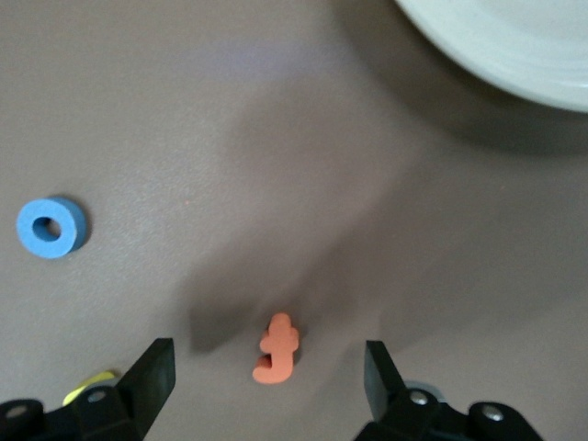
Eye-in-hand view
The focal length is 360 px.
Quick one: lateral offset from the jaws to the plate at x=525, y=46? Answer in inches. 3.7in to the right.
I'm the arm. In my wrist camera, how far is the plate above or below where I'm pointing? Answer in inches. 5.0in up.
